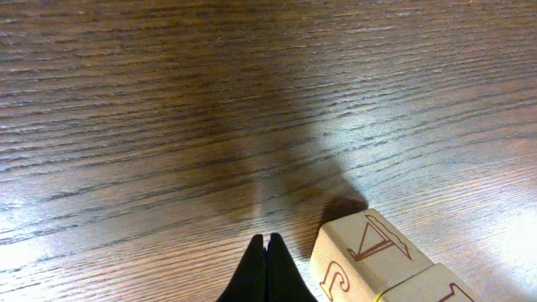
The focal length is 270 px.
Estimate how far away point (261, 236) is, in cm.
9.0
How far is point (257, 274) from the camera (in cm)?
6.6
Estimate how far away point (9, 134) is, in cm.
6.4
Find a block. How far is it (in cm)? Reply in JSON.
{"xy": [366, 258], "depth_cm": 9.6}
